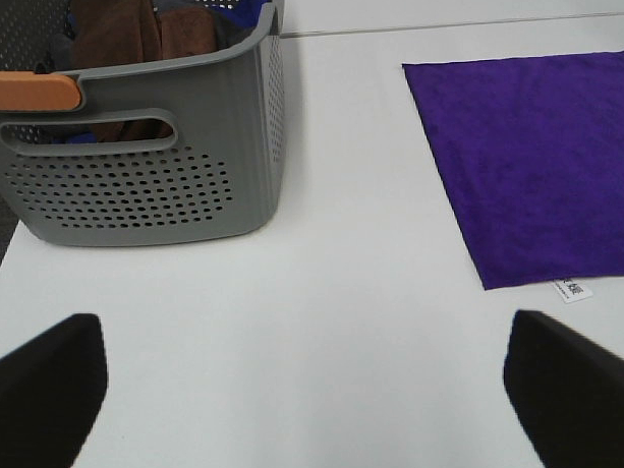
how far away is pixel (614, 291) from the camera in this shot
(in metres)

0.414 m

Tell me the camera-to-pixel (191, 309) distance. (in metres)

0.421 m

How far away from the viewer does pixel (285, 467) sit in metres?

0.341 m

